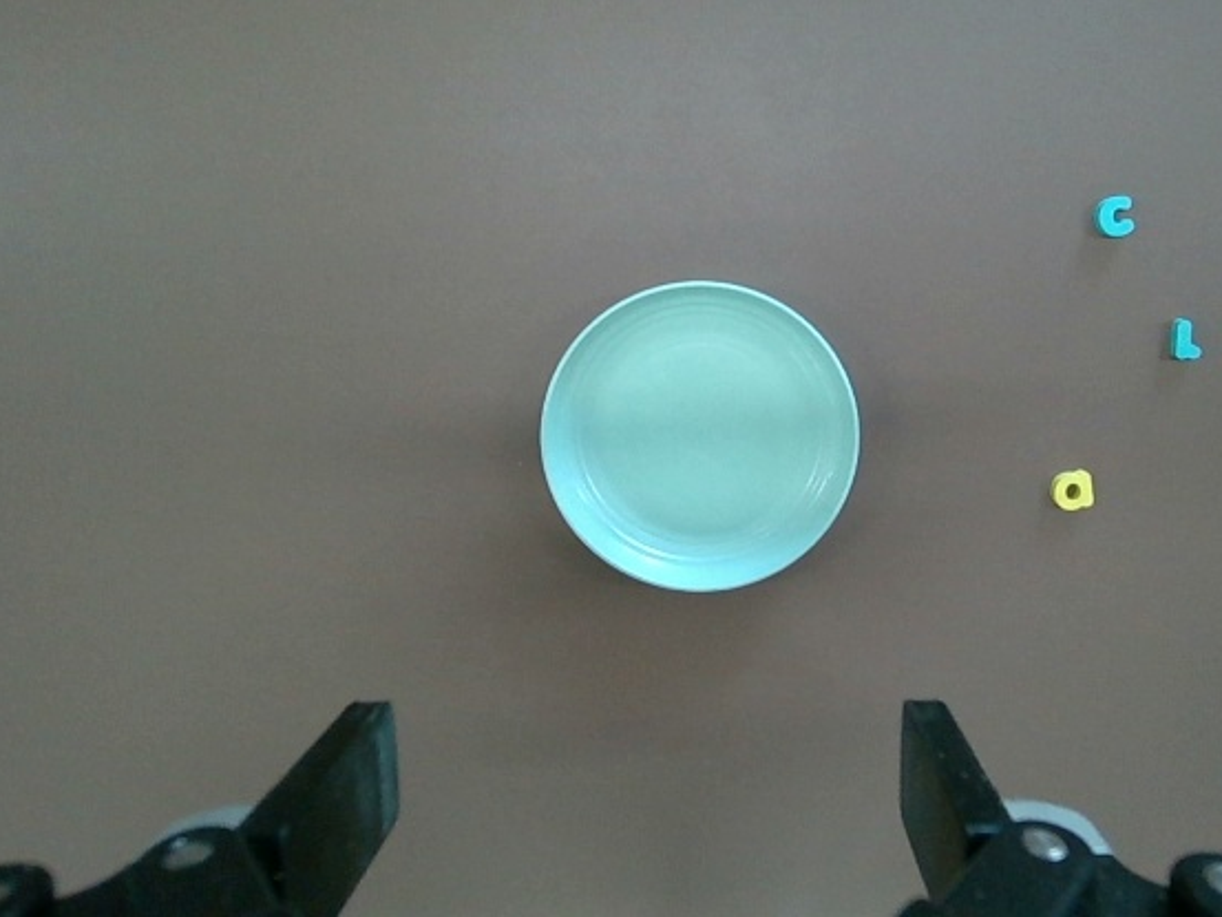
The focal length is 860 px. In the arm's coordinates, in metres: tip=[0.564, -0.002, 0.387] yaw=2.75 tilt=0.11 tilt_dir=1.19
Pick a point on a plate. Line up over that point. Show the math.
Plate: pixel (701, 420)
Spot straight below the gripper: (687, 372)
Error right in the picture ≈ 0.009 m
Error up in the picture ≈ -0.032 m
Picture right, in the arm's axes = (cos(yaw), sin(yaw)) = (cos(2.75), sin(2.75)) = (-0.924, 0.382)
Picture up, in the arm's axes = (-sin(yaw), cos(yaw)) = (-0.382, -0.924)
Move = error right × picture right + error up × picture up = 0.009 × (-0.924, 0.382) + (-0.032) × (-0.382, -0.924) = (0.004, 0.033) m
Target = tip + move = (0.564, -0.002) + (0.004, 0.033) = (0.568, 0.031) m
Length of the move = √(0.004² + 0.033²) = 0.033 m
Lined up already (within 0.02 m)? 0.033 ≥ 0.02, so no
